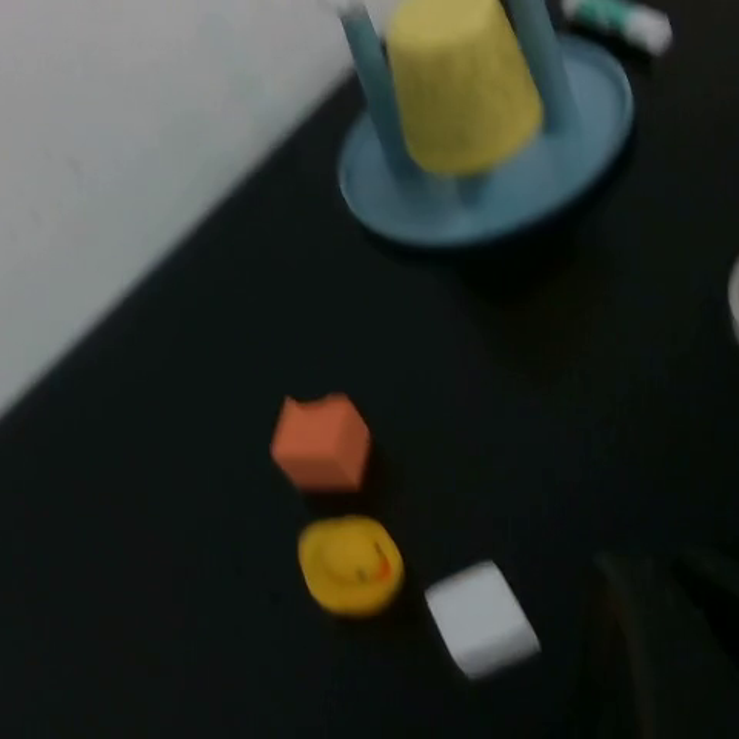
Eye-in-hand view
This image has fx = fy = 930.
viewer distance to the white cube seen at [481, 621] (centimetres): 41.1
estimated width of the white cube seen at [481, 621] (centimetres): 3.7
